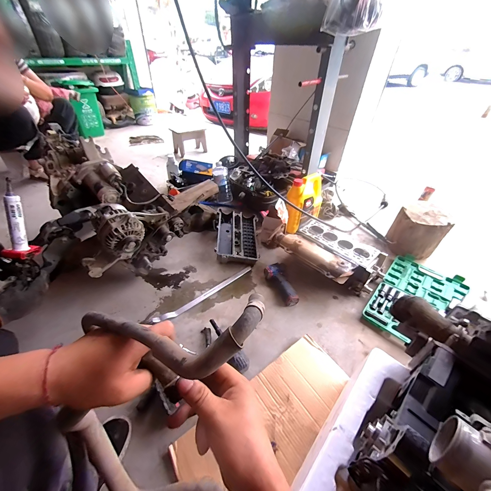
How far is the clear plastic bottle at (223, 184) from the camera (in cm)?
146.5
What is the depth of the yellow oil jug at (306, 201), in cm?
122.8
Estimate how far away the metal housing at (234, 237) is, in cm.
119.7
